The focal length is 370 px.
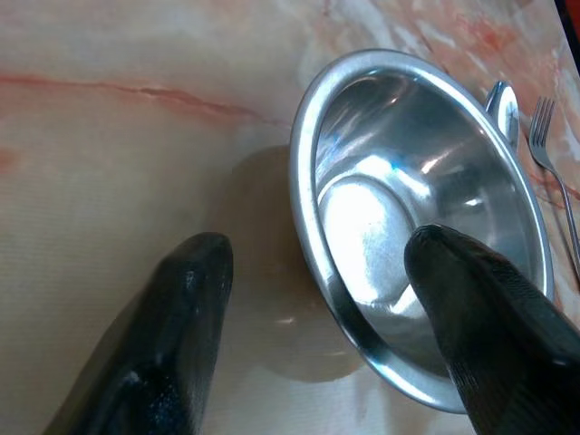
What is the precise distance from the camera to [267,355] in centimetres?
12.0

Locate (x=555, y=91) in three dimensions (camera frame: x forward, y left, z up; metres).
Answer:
(0.326, -0.237, 0.112)

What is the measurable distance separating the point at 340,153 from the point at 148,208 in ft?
0.26

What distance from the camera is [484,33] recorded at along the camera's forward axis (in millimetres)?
287

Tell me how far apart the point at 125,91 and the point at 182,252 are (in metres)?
0.07

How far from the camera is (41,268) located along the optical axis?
96 mm

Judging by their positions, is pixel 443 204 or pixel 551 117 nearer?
pixel 443 204

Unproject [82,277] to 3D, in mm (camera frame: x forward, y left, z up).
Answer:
(100, 58, -17)

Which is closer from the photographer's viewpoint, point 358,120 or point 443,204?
point 358,120

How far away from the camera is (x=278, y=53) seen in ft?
0.54

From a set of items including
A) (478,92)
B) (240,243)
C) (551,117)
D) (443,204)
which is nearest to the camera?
(240,243)

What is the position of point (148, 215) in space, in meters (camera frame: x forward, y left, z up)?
(0.115, 0.046, 0.000)

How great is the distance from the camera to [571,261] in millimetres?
247

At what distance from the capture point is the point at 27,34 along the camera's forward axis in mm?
113

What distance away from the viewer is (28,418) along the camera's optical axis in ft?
0.28

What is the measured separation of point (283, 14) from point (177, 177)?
10.4 centimetres

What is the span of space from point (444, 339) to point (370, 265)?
69 mm

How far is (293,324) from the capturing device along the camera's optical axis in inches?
5.05

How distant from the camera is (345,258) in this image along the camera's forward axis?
0.15 meters

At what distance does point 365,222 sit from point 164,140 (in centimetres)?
8.8

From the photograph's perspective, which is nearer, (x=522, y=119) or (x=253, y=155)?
(x=253, y=155)

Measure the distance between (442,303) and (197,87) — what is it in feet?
0.37

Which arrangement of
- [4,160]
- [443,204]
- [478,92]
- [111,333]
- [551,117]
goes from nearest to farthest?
[111,333] < [4,160] < [443,204] < [478,92] < [551,117]
